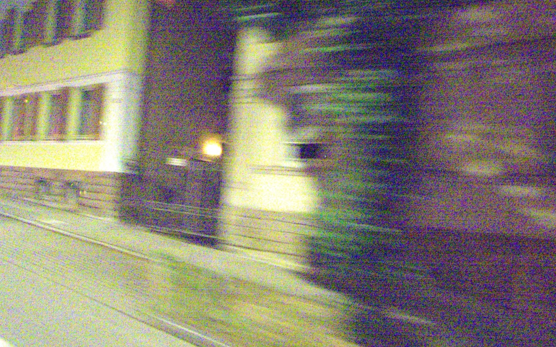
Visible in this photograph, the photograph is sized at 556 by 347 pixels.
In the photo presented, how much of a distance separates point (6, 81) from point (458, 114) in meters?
14.6

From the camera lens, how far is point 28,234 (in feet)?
26.0

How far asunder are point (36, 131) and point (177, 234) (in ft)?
21.5

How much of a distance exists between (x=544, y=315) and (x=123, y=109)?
9.74 metres

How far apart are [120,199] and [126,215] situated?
0.47 metres

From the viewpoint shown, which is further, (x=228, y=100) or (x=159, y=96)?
(x=228, y=100)

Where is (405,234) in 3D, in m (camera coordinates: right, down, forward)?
(1.18, 0.56, 3.91)

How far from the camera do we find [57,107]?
11768 mm

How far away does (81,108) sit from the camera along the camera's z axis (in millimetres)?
11910

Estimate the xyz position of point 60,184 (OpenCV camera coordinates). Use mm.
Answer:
(-6532, 313, 11491)

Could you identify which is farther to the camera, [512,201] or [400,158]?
[512,201]

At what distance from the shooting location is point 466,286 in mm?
6244

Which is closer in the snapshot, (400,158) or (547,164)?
(400,158)

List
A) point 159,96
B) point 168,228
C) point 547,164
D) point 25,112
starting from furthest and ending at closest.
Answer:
point 25,112 → point 159,96 → point 168,228 → point 547,164

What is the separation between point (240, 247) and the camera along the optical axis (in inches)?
322

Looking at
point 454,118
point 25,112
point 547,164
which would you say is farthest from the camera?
point 25,112

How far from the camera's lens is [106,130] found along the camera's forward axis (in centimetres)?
1075

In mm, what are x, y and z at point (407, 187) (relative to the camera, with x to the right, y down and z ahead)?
(1178, 133, 3840)

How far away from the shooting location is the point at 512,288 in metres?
5.98

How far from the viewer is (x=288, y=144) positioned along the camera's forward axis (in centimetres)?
808

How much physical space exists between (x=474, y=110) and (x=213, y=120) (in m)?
9.17

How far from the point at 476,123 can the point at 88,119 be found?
34.3 feet

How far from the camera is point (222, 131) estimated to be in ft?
47.3
